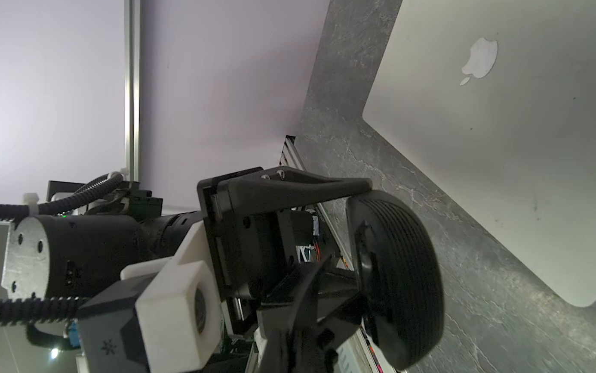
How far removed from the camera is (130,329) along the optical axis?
10.4cm

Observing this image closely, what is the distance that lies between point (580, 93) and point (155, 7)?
648 millimetres

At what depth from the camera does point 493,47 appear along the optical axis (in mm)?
239

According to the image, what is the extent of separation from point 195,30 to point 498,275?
62.8 cm

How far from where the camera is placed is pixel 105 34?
0.548 m

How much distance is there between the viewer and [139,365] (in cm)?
10.4

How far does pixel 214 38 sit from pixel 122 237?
52.3cm

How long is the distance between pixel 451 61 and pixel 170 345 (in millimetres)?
305

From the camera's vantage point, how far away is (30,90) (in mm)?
564

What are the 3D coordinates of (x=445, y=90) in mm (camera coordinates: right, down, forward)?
(140, -85, 281)

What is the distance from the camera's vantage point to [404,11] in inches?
13.74

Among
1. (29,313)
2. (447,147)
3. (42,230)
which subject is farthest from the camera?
(447,147)

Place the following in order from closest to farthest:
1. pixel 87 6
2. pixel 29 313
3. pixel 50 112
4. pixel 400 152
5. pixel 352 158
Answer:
1. pixel 29 313
2. pixel 400 152
3. pixel 352 158
4. pixel 87 6
5. pixel 50 112

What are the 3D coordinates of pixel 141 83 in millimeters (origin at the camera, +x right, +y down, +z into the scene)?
(-341, -210, 613)

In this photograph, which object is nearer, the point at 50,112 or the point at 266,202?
the point at 266,202

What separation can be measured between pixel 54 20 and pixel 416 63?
0.639 meters

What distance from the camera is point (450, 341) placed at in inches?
10.50

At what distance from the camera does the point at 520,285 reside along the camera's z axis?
0.714 feet

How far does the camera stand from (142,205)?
25.1cm

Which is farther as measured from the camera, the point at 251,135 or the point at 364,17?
the point at 251,135

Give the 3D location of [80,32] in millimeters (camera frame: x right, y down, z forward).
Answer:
(-421, -277, 537)

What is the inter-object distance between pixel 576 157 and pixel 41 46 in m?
0.787
